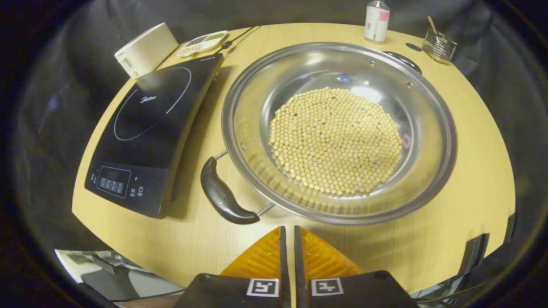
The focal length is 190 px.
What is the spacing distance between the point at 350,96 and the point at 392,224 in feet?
0.74

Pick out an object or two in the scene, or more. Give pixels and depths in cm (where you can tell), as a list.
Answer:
- pot (340,130): 23.6 cm
- table (467,144)
- induction cooktop (150,127): 24.4 cm

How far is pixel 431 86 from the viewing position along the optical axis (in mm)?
159

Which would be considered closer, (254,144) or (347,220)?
(347,220)

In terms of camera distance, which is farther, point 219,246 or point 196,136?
point 196,136

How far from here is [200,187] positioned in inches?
9.60

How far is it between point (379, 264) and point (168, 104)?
0.41 meters

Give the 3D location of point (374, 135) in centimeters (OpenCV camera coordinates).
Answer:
(13.8, -2.9, 22.2)

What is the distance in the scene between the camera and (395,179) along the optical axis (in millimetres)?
182

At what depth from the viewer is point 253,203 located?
22.1 centimetres

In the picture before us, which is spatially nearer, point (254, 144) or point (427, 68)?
point (254, 144)

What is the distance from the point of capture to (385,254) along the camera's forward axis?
15.4 cm

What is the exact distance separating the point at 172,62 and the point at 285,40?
37.7 centimetres

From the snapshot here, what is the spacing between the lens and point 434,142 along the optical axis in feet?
0.50

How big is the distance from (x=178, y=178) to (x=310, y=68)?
0.29 meters

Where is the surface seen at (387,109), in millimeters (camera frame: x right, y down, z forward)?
(175, -78, 233)

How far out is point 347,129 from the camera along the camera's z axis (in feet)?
0.77

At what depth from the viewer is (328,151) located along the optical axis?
0.22m
